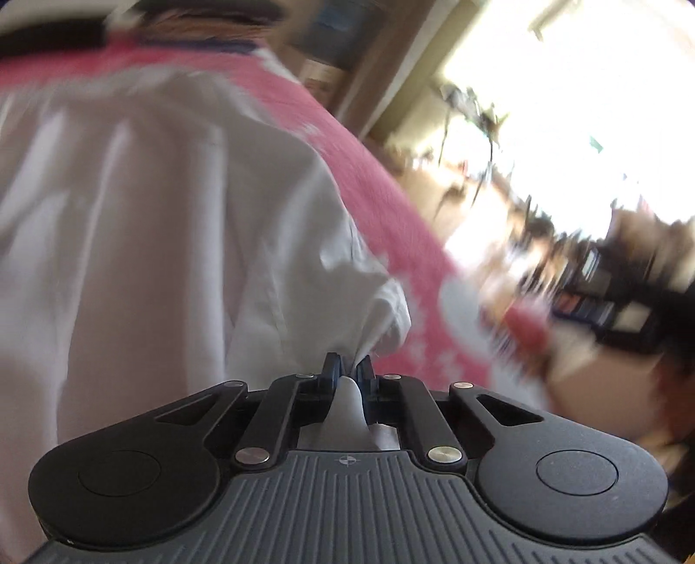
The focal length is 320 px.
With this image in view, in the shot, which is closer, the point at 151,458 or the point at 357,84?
the point at 151,458

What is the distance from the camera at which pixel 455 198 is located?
6.078ft

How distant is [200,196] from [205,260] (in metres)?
0.057

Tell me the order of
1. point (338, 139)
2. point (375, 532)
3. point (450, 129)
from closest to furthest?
point (375, 532), point (338, 139), point (450, 129)

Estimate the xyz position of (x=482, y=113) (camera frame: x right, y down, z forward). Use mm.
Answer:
(718, -906, 1445)

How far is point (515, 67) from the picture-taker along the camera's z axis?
4.929ft

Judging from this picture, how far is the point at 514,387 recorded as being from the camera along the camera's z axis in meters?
0.295

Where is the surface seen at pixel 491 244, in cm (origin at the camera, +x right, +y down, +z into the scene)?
(86.0, -23.6, 180.7)

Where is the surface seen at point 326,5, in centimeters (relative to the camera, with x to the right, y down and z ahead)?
(-9.4, -122.5, 103.1)

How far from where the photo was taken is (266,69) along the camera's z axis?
447 mm

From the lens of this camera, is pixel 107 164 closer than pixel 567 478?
No

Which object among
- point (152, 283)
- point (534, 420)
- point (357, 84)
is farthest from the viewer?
point (357, 84)

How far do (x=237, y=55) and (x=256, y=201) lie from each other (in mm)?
414

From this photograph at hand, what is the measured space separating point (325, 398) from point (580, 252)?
1902 mm

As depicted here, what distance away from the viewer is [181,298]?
167 mm

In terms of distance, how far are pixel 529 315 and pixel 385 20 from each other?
1461 mm

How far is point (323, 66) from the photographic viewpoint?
4.071 feet

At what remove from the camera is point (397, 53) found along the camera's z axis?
1.181m

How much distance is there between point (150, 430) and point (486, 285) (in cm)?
163.8

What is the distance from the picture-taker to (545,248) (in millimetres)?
1650

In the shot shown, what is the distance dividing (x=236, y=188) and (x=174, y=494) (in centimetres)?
22.7

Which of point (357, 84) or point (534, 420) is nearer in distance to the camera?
point (534, 420)

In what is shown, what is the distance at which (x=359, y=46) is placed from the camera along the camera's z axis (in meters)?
1.194
